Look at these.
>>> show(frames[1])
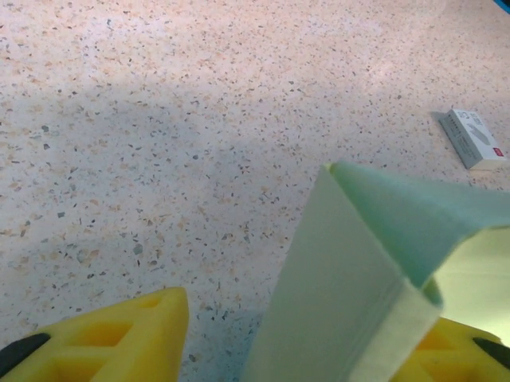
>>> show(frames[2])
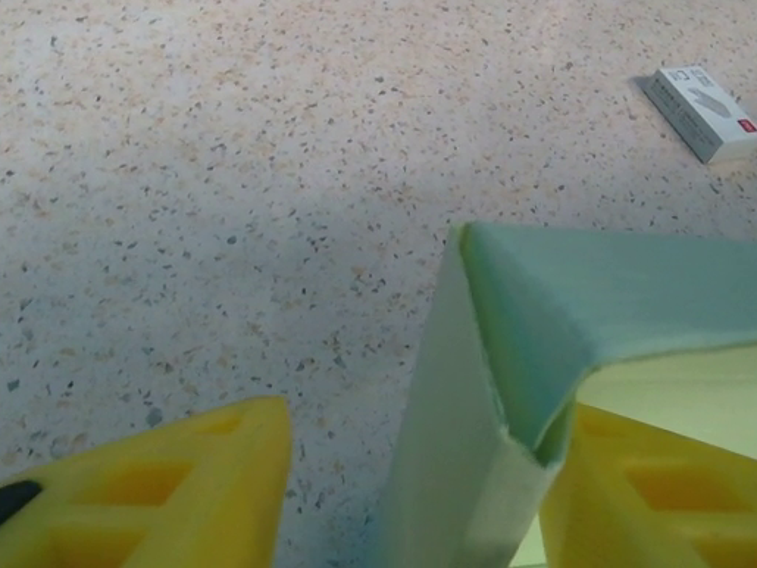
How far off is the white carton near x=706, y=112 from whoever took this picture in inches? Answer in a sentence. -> Relative to the camera, the white carton near x=706, y=112 sits at a depth of 11 inches.
